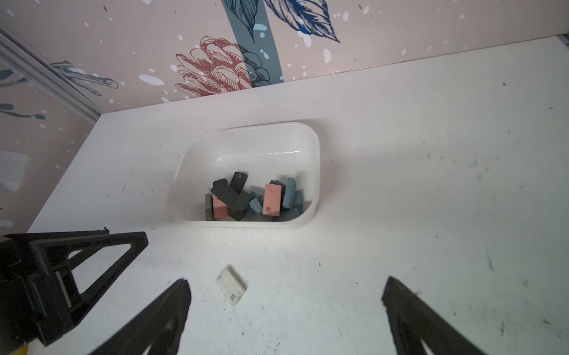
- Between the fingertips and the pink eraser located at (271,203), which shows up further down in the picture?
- The fingertips.
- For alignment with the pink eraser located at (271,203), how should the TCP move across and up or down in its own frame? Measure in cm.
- Left by 2.3 cm / down by 8.1 cm.
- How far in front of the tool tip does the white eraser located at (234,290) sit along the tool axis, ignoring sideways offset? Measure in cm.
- 12.5 cm.
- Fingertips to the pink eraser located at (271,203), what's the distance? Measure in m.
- 0.205 m.
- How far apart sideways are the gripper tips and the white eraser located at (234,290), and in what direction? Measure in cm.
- Left by 7.6 cm.
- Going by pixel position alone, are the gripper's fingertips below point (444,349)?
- No.
